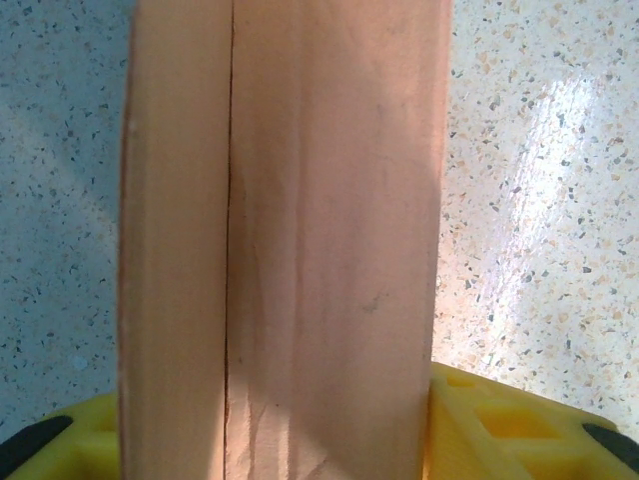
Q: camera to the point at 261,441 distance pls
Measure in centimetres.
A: about 6.9 cm
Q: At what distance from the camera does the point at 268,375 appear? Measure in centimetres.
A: about 6.8 cm
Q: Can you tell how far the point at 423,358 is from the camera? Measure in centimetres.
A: about 7.0 cm
